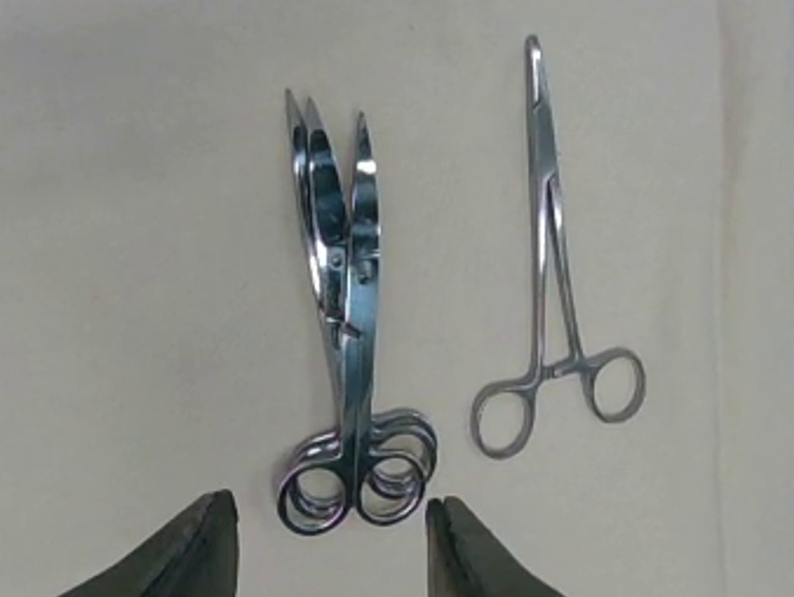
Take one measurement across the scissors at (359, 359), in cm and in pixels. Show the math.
True size: about 12.7 cm
Opposite edges: (356, 507), (365, 120)
Apparent size = sqrt((365 - 356)^2 + (507 - 120)^2) = 387 px
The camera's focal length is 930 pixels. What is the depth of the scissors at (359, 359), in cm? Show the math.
Depth = focal length * true size / apparent size = 930 * 12.7 / 387 = 30.5 cm
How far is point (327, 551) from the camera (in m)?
0.323
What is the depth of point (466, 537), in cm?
12.2
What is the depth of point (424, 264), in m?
0.298
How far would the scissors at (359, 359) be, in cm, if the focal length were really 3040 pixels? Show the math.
Depth = focal length * true size / apparent size = 3040 * 12.7 / 387 = 99.8 cm
